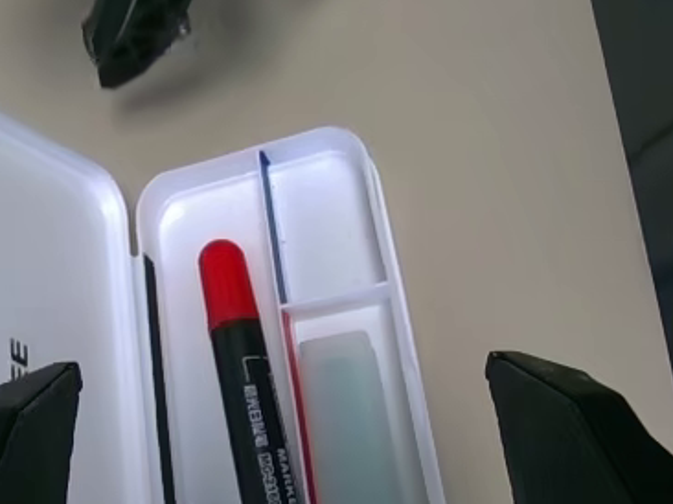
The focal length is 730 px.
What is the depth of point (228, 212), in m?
0.263
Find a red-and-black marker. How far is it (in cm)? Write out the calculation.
Pixel: (263, 468)
Opposite edges: (230, 432), (280, 423)
Span in the image = √((280 − 230)² + (432 − 423)²) = 51 px
Actual span ≈ 1.6 cm
Depth = focal length × actual span / span in the image = 730 × 1.6 / 51 = 22.9 cm
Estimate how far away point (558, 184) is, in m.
0.234
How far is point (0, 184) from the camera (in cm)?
22.2
